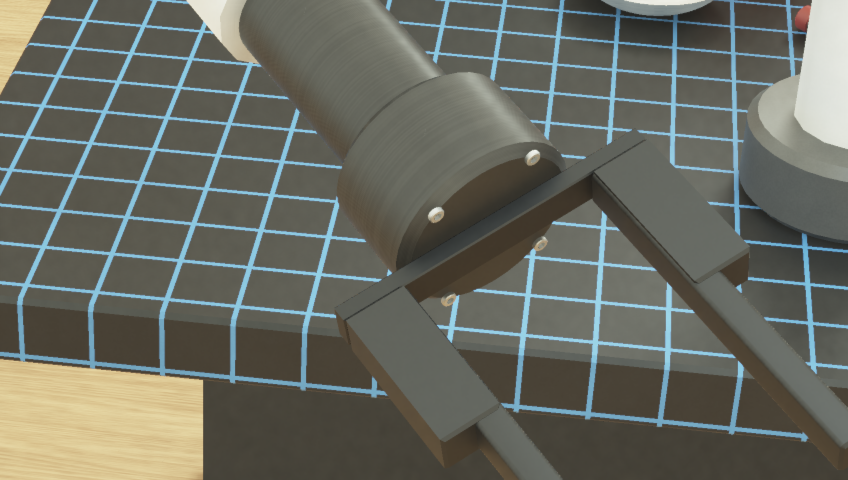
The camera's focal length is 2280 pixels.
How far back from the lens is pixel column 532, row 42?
105.8 centimetres
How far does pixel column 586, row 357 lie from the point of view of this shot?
85.0 centimetres
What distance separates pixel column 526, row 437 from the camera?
63.4 centimetres
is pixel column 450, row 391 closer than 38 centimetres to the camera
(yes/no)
No
